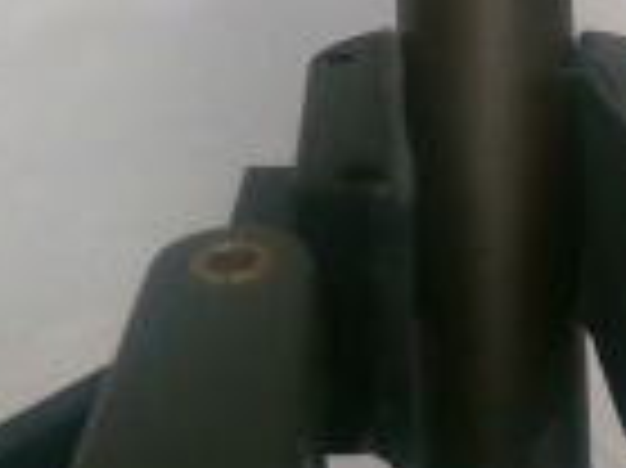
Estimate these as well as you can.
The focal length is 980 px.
depth from camera for pixel column 299, row 272
I need it in m. Roughly is fine.
0.08
depth from camera for the handle at column 488, row 123
I need it in m. Roughly is fine.
0.10
depth from camera for pixel column 51, row 182
I need it in m. Roughly is fine.
0.20
depth from camera for pixel column 520, row 123
I need it in m. Roughly is fine.
0.10
depth from camera for pixel column 452, row 317
I need it in m. Roughly is fine.
0.10
